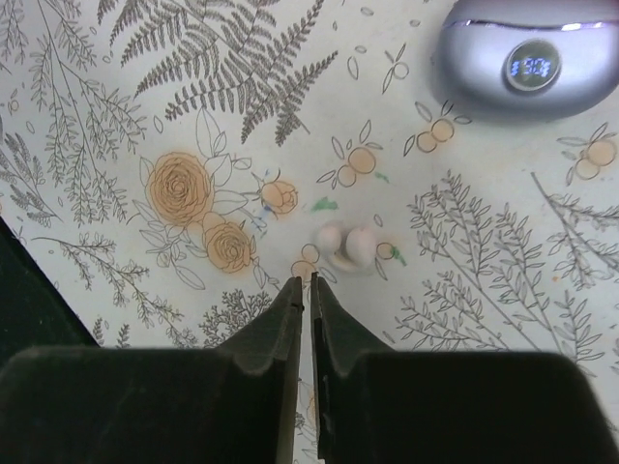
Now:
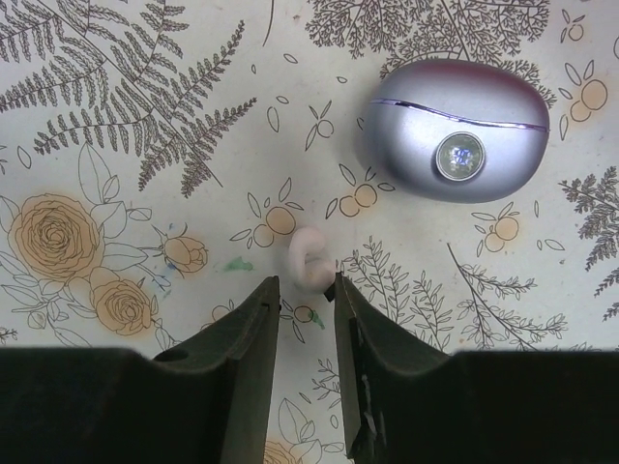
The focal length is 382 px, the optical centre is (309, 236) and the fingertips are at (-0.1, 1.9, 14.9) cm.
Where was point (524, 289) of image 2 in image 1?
out of view
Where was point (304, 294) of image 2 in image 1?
[384, 232]
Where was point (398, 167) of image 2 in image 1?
[470, 88]
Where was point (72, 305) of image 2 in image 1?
[189, 246]
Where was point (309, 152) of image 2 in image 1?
[387, 94]
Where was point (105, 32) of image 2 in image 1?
[217, 15]
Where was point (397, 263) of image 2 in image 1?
[478, 196]
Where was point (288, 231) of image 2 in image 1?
[369, 170]
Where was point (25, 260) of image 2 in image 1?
[156, 208]
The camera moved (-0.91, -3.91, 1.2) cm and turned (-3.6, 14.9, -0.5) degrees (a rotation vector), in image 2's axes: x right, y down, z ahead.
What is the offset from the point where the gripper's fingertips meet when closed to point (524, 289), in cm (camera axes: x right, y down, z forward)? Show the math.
Same point in image 1: out of view, so can't triangulate
Estimated depth: about 16.4 cm
Right of the camera = (x - centre x) * depth / focal length = (524 - 309) * 16.4 / 382 = 9.2 cm
Down from the camera = (y - centre y) * depth / focal length = (289 - 236) * 16.4 / 382 = 2.3 cm
Offset = (right, down, depth) - fingertips = (9.2, 2.3, 16.4) - (-0.1, 1.9, 14.9) = (9.3, 0.4, 1.5) cm
Between the fingers? no
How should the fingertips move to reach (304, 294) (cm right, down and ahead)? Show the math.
Same point in image 1: (384, 232)
Lens distortion: small
Corrected for the turn = (384, 232) rotated by (3.6, -14.9, 0.5) degrees = (284, 208)
Shift in y = 208 - 294 = -86 px
Pixels from centre = 208 - 236 = -28 px
Depth = (focal length * move down - pixels from centre * move ahead) / shift = (382 * (-3.91) - (-28) * 1.2) / (-86) = (-1493.62 - (-33.6)) / (-86) = -1460.02 / (-86) = 17.0 cm
Right of the camera = (x - centre x) * depth / focal length = (304 - 309) * 17.0 / 382 = -0.2 cm
Down from the camera = (y - centre y) * depth / focal length = (294 - 236) * 17.0 / 382 = 2.6 cm
Offset = (right, down, depth) - fingertips = (-0.2, 2.6, 17.0) - (-0.1, 1.9, 14.9) = (-0.1, 0.7, 2.1) cm
Between the fingers? no
